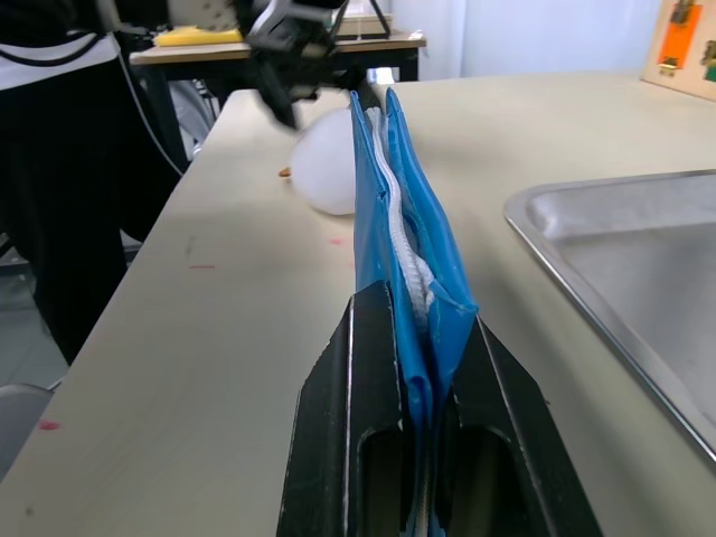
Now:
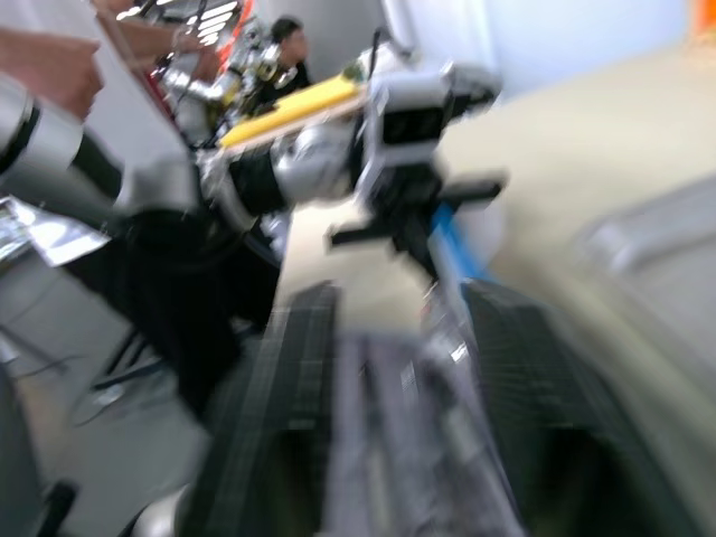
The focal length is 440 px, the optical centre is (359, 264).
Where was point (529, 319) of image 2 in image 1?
on the gripper
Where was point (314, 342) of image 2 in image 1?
on the gripper
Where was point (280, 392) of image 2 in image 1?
on the gripper
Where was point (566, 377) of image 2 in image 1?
on the gripper
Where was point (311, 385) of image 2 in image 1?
on the gripper
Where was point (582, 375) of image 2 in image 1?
on the gripper
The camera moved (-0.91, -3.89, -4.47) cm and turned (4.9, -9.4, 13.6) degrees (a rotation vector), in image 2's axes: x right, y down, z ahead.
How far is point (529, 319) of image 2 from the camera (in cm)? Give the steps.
Match in image 1: it moves with the camera, so can't triangulate
Estimated depth ≈ 7.3 cm
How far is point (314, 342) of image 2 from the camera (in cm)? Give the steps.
Match in image 1: it moves with the camera, so can't triangulate
Estimated depth ≈ 6.8 cm
